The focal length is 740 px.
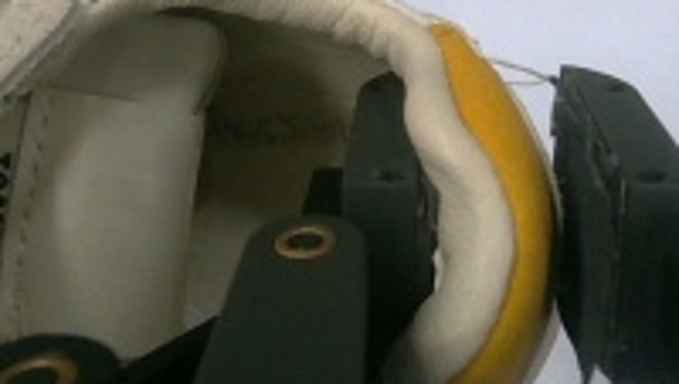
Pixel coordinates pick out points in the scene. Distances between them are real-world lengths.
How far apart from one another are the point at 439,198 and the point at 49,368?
41mm

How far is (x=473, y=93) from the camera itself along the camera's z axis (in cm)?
8.5

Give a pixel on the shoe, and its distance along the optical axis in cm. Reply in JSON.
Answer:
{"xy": [147, 161], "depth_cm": 9.4}

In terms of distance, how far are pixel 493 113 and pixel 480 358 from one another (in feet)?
0.090

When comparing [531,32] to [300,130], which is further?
[531,32]

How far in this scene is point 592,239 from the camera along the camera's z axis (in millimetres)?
81

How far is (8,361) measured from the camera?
0.067 m

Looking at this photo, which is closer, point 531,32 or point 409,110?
point 409,110

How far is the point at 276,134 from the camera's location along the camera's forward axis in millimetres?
114

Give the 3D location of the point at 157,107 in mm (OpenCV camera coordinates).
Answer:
(-22, -11, 95)

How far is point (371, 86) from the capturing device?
9.6cm

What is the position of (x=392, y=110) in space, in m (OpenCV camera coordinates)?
(0.007, -0.010, 0.091)

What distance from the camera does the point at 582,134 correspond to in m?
0.087

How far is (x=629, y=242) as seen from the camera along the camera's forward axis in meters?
0.074

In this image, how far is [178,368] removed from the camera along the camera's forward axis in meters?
0.073

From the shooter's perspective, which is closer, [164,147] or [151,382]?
[151,382]

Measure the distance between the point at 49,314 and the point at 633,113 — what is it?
75 millimetres
